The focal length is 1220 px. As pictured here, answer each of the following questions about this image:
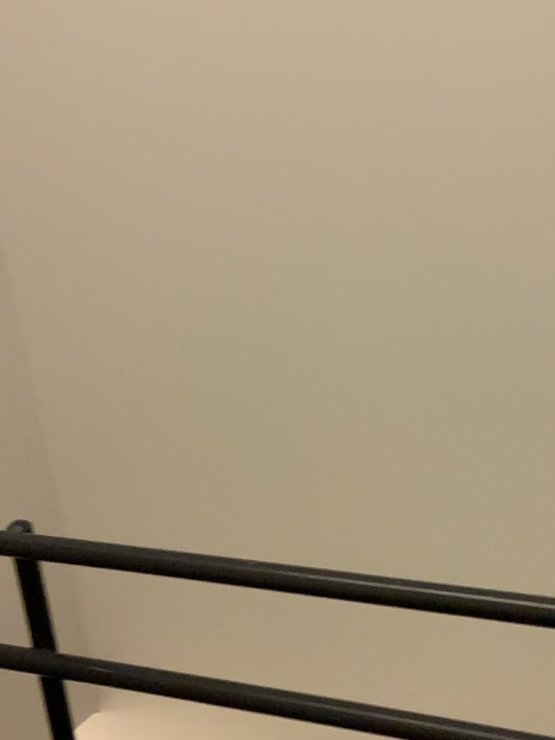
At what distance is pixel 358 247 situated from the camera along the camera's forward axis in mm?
2653

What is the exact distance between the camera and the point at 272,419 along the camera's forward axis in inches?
115

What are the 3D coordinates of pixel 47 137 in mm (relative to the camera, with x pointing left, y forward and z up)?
(536, 2940, 542)

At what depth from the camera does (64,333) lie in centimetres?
312

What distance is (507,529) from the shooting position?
2693 millimetres

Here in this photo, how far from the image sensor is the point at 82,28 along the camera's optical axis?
2.80 metres

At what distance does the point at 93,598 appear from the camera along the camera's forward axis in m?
2.89

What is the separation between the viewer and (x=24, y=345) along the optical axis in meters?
3.16

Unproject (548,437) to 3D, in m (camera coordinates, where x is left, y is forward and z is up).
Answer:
(-0.58, 2.58, -0.14)

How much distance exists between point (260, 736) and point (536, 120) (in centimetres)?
180

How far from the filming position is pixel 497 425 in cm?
263

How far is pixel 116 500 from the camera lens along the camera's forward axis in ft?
10.6

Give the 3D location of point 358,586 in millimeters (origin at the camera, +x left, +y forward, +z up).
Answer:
(-91, 1356, -244)
